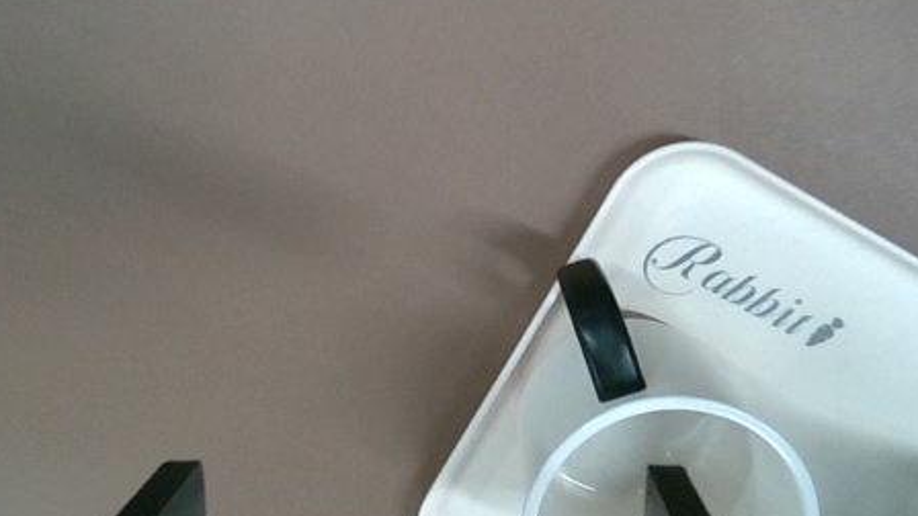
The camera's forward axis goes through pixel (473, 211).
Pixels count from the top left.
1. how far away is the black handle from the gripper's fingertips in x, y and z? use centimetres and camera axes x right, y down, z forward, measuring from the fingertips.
(4.9, -3.2, 9.0)
